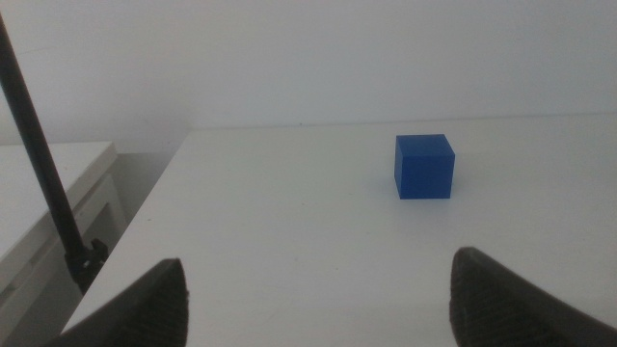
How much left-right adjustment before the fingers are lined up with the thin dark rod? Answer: Left: 25.6 centimetres
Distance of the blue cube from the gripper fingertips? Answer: 34.5 centimetres
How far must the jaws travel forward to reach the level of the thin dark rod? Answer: 29.4 centimetres
